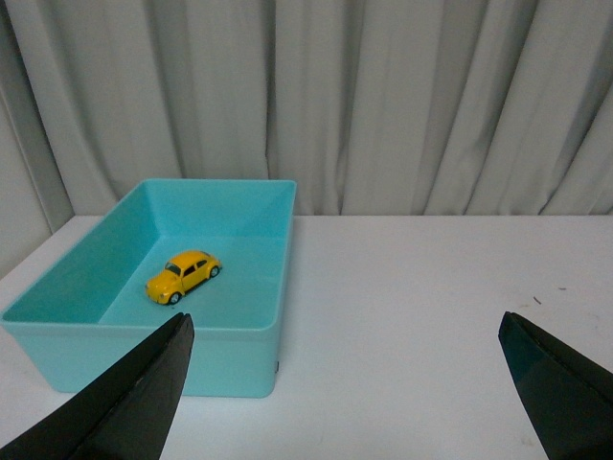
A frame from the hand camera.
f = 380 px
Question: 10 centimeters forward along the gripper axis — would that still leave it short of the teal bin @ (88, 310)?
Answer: yep

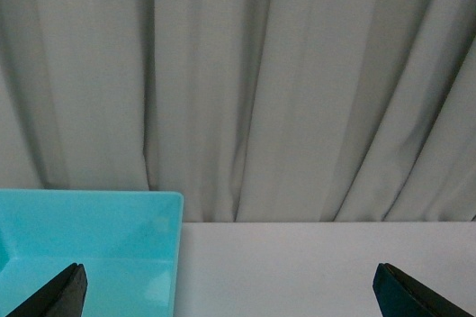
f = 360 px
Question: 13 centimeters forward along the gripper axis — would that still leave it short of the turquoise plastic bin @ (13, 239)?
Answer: yep

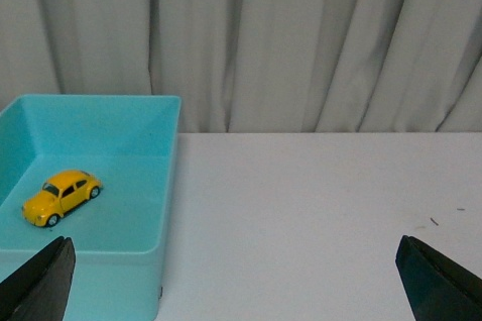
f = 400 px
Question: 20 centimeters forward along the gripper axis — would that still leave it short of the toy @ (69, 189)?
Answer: yep

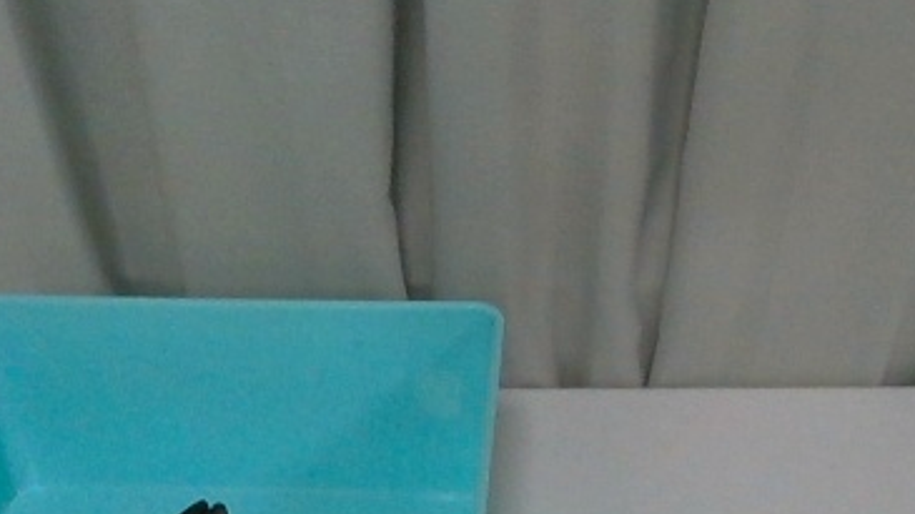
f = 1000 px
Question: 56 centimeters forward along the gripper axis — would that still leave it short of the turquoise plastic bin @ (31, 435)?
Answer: nope

